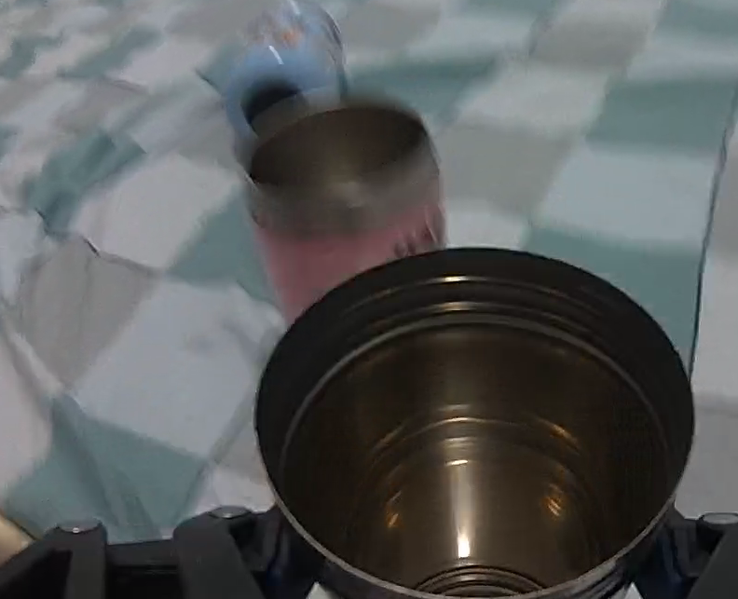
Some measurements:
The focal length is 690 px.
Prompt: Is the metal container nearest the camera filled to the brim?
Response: No, it looks empty, and its bare metal inside can be seen.

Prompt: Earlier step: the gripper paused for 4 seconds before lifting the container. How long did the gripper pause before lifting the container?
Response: The gripper paused for 4 seconds.

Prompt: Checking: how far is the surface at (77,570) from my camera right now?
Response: The depth is 0.077 m.

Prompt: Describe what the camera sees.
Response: An open metal container is held close to the camera, between dark gripper parts at the bottom of the view. Behind it are a blurry pink cup with a metallic inside and a light blue object with a dark opening. They are on a checked cloth in green, white and grey.

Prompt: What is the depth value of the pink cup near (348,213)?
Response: I'd estimate 0.248 m.

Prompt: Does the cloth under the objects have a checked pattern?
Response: Yes, the cloth has a pattern of checks.

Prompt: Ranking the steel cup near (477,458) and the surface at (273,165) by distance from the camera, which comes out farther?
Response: The surface at (273,165) sits farther back.

